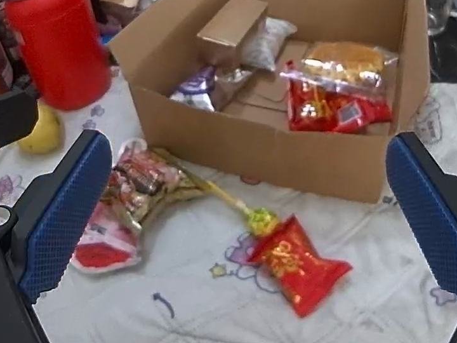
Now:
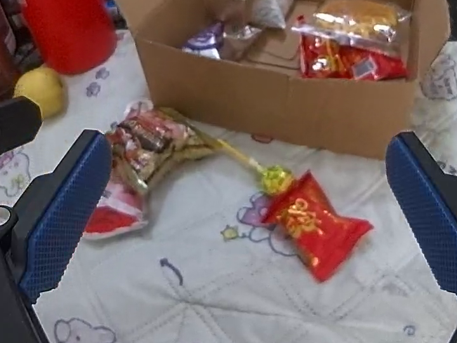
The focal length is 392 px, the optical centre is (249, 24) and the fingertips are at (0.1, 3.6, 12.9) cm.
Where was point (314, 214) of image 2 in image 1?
[297, 256]
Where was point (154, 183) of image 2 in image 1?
[147, 224]
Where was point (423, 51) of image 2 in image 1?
[404, 103]
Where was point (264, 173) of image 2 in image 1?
[251, 215]
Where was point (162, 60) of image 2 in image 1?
[155, 107]
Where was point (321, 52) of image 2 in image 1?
[308, 97]
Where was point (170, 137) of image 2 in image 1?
[162, 180]
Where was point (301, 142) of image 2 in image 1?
[286, 185]
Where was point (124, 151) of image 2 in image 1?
[119, 192]
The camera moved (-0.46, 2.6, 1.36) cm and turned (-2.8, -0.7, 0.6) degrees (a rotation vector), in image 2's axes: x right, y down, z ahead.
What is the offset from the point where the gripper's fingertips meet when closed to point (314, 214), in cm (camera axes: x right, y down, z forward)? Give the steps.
In image 1: (297, 256)
Lens distortion: too large to triangulate
Estimated depth ≈ 23.7 cm
Right of the camera ≈ 4.4 cm
Down from the camera ≈ 12.6 cm
From the fingertips = (right, down, depth) - fingertips = (4.4, 12.6, 23.7) - (0.1, 3.6, 12.9) = (4.3, 9.0, 10.8) cm
Between the fingers? no
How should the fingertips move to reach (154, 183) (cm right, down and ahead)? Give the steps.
In image 1: (147, 224)
Lens distortion: too large to triangulate
Estimated depth ≈ 26.9 cm
Right of the camera ≈ -7.0 cm
Down from the camera ≈ 11.8 cm
From the fingertips = (right, down, depth) - fingertips = (-7.0, 11.8, 26.9) - (0.1, 3.6, 12.9) = (-7.1, 8.2, 14.0) cm
Between the fingers? no
